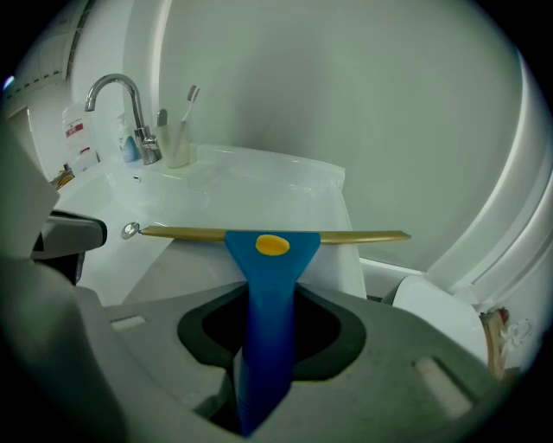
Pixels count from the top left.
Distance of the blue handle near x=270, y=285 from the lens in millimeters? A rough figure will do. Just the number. 82
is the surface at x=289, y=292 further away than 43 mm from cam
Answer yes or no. Yes
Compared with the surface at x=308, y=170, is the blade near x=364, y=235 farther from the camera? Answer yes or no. No
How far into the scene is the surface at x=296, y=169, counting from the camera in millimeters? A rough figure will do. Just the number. 248
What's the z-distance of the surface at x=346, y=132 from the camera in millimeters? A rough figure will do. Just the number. 274
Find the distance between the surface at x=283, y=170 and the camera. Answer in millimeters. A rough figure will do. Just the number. 255
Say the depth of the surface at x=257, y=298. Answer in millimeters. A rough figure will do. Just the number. 78
